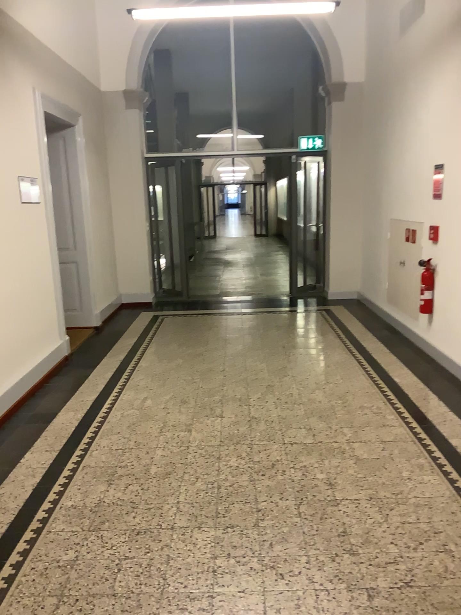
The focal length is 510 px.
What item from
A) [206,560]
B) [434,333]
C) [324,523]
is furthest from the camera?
[434,333]

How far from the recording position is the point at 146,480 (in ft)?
9.16

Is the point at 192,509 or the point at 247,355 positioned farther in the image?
the point at 247,355

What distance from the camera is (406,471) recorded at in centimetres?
281

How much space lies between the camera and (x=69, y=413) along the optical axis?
3.69 meters

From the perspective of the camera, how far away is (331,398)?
382 centimetres

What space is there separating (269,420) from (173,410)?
72cm

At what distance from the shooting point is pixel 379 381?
411cm

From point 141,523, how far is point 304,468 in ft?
3.16

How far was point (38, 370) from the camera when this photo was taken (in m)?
4.31

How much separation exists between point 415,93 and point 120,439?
417cm

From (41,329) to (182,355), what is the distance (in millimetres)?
1338

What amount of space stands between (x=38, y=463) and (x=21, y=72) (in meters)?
3.13

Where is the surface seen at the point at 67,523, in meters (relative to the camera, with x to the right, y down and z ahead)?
(-0.78, 1.07, 2.44)

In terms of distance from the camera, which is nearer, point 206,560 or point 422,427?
point 206,560

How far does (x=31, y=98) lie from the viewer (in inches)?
171

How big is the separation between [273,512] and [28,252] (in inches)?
117

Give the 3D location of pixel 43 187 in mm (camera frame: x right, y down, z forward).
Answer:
(-1652, -1004, 4520)

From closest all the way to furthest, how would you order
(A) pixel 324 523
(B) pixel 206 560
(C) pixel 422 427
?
(B) pixel 206 560, (A) pixel 324 523, (C) pixel 422 427

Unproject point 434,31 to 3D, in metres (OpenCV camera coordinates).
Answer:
(1.77, -2.33, 4.40)

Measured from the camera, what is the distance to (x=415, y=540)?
225cm

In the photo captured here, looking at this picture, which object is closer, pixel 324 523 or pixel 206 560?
pixel 206 560

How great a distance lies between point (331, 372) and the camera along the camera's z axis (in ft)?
14.3
